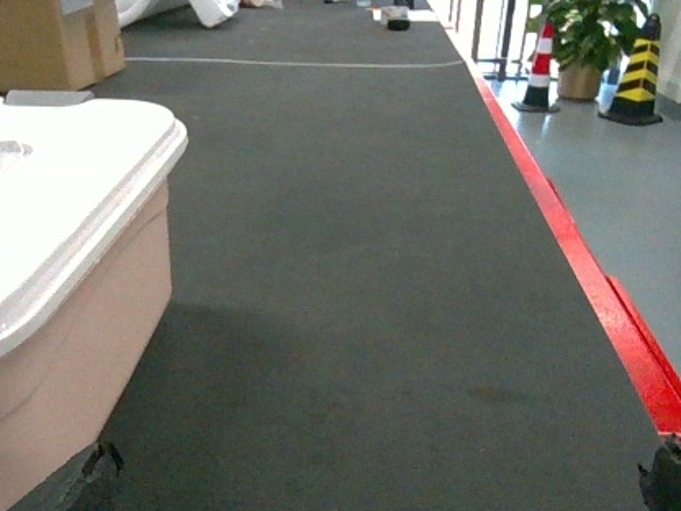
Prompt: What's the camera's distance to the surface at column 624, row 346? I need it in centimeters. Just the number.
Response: 51.8

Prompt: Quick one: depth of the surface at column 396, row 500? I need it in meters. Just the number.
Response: 0.369

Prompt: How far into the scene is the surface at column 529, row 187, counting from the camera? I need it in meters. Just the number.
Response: 0.851

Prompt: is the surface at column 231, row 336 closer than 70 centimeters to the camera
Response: Yes

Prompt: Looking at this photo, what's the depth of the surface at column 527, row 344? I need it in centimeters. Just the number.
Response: 52.1

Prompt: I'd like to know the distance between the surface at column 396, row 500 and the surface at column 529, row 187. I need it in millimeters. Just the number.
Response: 572

